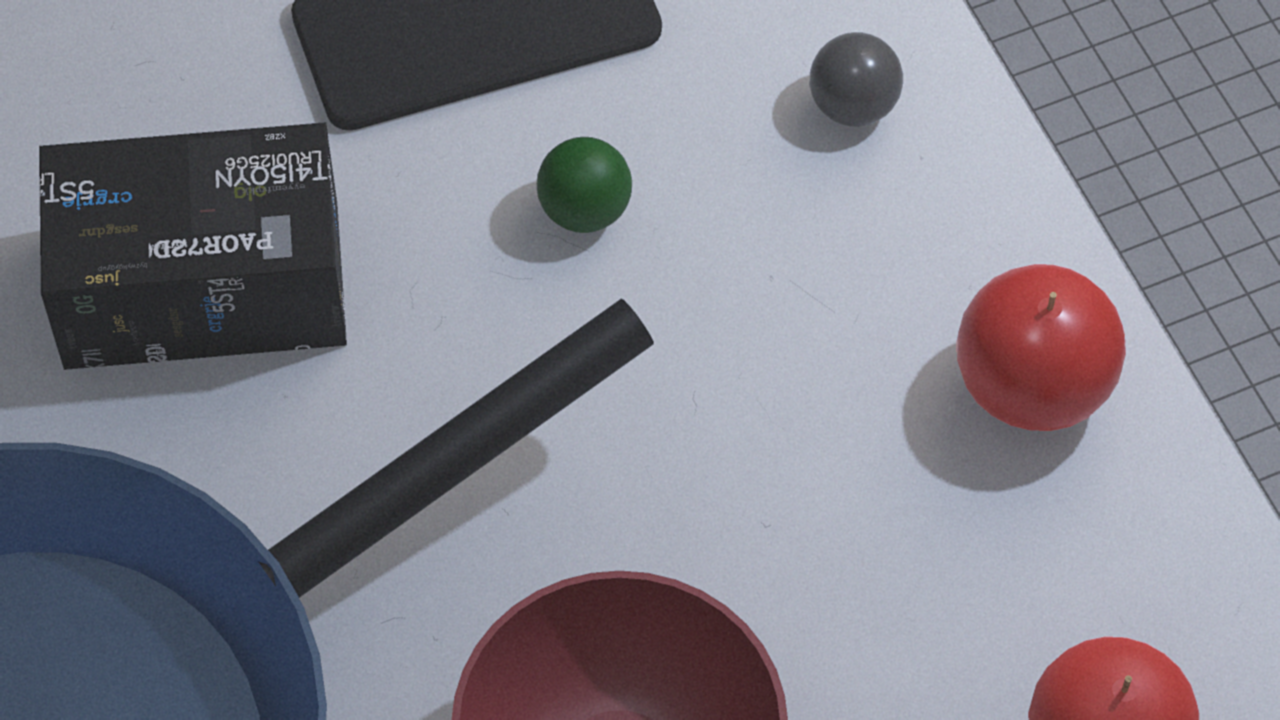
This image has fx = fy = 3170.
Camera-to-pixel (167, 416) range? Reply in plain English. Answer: Roughly 1.28 meters from the viewpoint.
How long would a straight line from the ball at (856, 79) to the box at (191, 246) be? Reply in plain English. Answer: I get 0.29 meters.
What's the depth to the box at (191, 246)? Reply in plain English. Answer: The box at (191, 246) sits about 1.25 meters away.
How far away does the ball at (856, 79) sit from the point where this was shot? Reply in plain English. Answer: Depth: 1.32 meters.
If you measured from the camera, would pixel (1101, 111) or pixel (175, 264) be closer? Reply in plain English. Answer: I'd say pixel (175, 264).
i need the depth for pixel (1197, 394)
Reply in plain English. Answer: I'd estimate 1.29 meters.
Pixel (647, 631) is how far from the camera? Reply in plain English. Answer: It's 1.21 meters away.
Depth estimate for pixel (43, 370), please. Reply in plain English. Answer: Somewhere near 1.29 meters.
